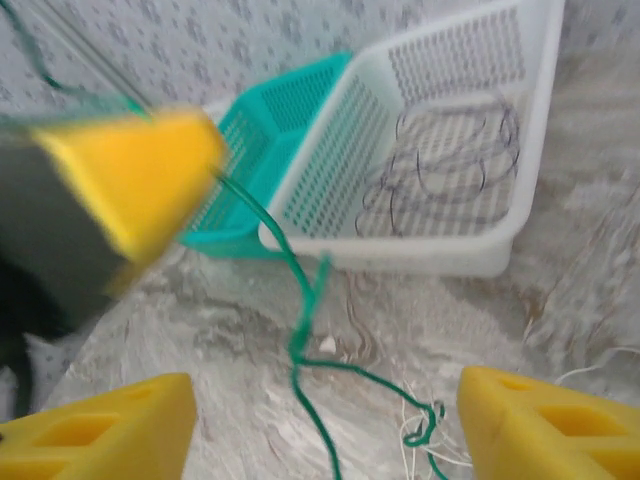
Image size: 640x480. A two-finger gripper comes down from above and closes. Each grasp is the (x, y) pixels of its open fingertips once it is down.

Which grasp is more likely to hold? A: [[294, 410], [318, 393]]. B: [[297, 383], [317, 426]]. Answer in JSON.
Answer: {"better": "A", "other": "too_narrow"}

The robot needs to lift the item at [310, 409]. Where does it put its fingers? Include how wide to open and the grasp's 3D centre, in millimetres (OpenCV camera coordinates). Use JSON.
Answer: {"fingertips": [[294, 414], [320, 394]], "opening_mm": 33, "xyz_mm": [-14, 160, 379]}

